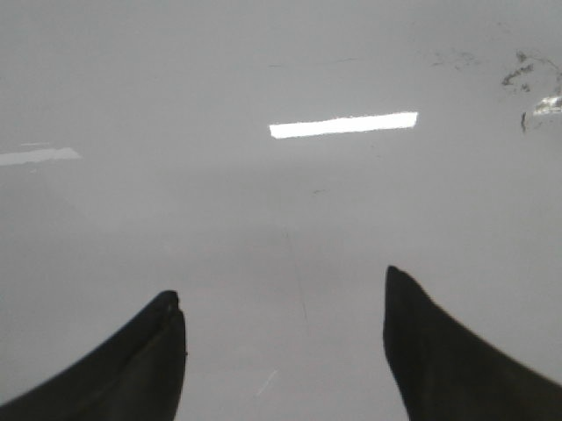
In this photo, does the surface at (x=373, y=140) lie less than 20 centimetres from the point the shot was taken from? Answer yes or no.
No
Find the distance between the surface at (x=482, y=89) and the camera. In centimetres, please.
Roughly 34 centimetres
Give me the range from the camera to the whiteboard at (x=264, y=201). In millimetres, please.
Roughly 352 millimetres
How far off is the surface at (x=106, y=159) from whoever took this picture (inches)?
Roughly 14 inches
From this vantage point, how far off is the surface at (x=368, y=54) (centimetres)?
Roughly 34 centimetres
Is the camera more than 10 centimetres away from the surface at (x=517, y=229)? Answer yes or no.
Yes
